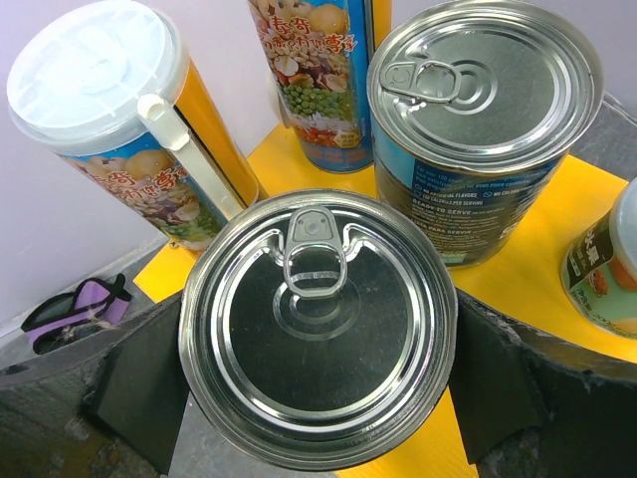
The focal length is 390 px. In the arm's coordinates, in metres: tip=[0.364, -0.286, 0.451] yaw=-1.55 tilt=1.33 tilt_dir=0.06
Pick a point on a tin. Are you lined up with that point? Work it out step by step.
Tin: pixel (485, 89)
Where the gripper would land if it went straight down: (318, 288)
Gap right in the picture ≈ 0.070 m
Gap up in the picture ≈ 0.070 m
Picture right, in the arm's axes = (cos(yaw), sin(yaw)) = (cos(-1.55), sin(-1.55)) = (0.021, -1.000)
Picture up, in the arm's axes = (-sin(yaw), cos(yaw)) = (1.000, 0.021)
Move = gap right × picture right + gap up × picture up = 0.070 × (0.021, -1.000) + 0.070 × (1.000, 0.021) = (0.071, -0.069) m
Target = tip + move = (0.364, -0.286) + (0.071, -0.069) = (0.435, -0.355) m
Distance to move = √(0.071² + (-0.069)²) = 0.099 m
Lined up (within 0.02 m)? 0.099 ≥ 0.02, so no
